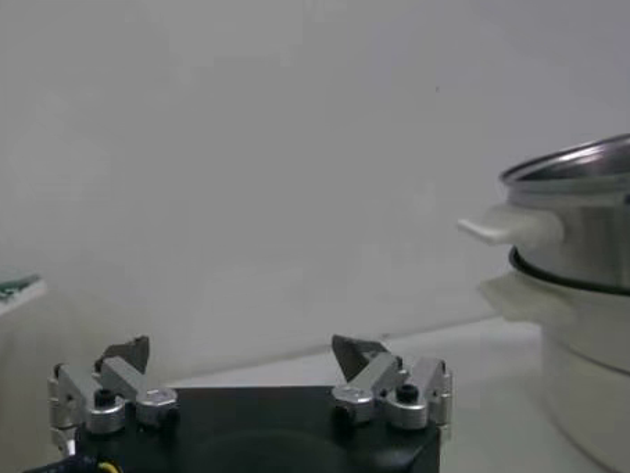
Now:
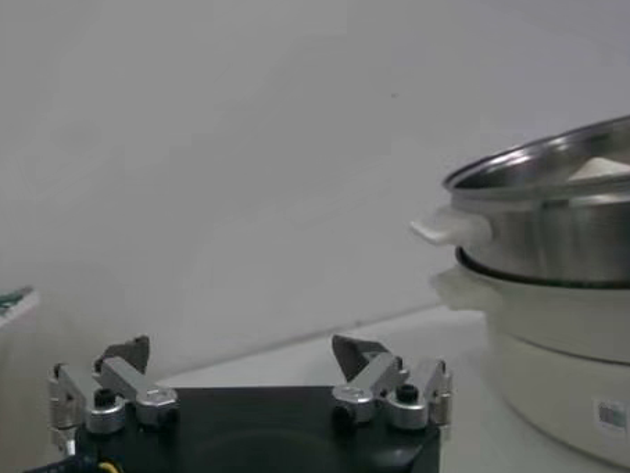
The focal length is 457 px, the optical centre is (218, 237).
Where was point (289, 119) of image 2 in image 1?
[321, 113]
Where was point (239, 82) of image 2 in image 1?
[270, 71]
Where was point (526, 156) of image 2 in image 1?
[598, 154]
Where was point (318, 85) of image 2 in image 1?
[355, 77]
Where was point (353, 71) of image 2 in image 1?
[393, 64]
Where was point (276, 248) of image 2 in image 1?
[300, 250]
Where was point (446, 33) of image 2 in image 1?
[497, 27]
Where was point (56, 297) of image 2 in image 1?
[65, 289]
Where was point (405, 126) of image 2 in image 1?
[447, 126]
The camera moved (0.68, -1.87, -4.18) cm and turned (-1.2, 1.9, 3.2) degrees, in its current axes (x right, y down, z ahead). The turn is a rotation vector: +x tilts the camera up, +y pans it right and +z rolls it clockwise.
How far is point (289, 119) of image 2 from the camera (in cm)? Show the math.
Same point in image 1: (321, 113)
Lens distortion: small
With the camera's turn undone = (321, 113) rotated by (1.2, -1.9, -3.2) degrees = (298, 98)
Shift in y = 98 - 119 = -21 px
Pixels from centre = 98 - 237 = -139 px
Depth = (focal length · move down - pixels from centre · move ahead) / shift = (457 · (-1.87) - (-139) · (-4.18)) / (-21) = (-854.59 - 581.02) / (-21) = -1435.61 / (-21) = 68.4 cm
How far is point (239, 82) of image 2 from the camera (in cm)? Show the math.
Same point in image 1: (270, 71)
Lens distortion: small
With the camera's turn undone = (270, 71) rotated by (1.2, -1.9, -3.2) degrees = (245, 58)
Shift in y = 58 - 82 = -24 px
Pixels from centre = 58 - 237 = -179 px
Depth = (focal length · move down - pixels from centre · move ahead) / shift = (457 · (-1.87) - (-179) · (-4.18)) / (-24) = (-854.59 - 748.22) / (-24) = -1602.81 / (-24) = 66.8 cm
